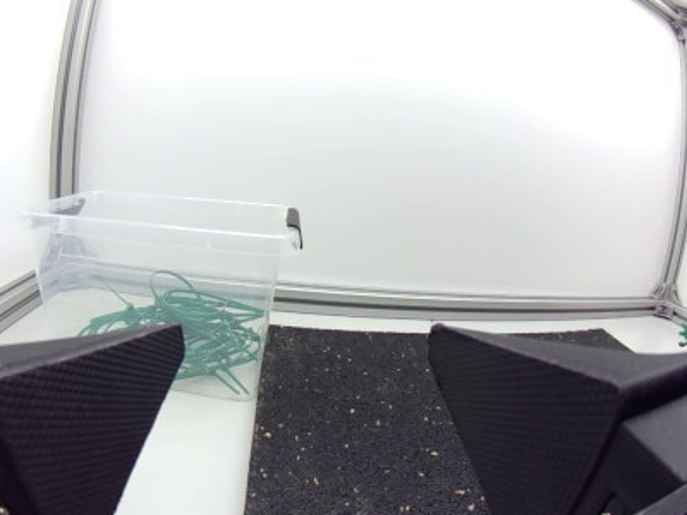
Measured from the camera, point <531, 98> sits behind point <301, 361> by 7 inches.
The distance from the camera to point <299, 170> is 23 inches.
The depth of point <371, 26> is 21 inches.
